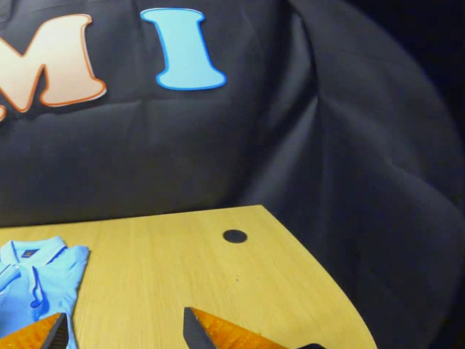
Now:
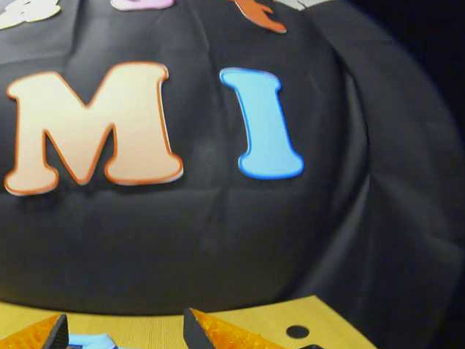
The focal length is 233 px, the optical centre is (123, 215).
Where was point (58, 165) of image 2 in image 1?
[4, 102]
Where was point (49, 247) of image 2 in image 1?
[7, 170]
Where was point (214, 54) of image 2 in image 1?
out of view
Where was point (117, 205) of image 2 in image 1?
[55, 124]
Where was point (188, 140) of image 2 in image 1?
[111, 67]
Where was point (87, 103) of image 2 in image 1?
[22, 53]
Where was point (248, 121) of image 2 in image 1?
[166, 46]
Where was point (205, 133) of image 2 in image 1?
[126, 60]
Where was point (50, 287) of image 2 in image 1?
[13, 204]
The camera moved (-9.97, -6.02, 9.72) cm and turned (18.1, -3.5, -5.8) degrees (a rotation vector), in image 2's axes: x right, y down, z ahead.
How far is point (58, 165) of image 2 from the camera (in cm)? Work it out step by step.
Same point in image 1: (4, 102)
Lens distortion: too large to triangulate
Depth by eye ≈ 43.4 cm
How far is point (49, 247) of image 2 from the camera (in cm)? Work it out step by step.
Same point in image 1: (7, 170)
Lens distortion: too large to triangulate
Depth by eye ≈ 47.1 cm
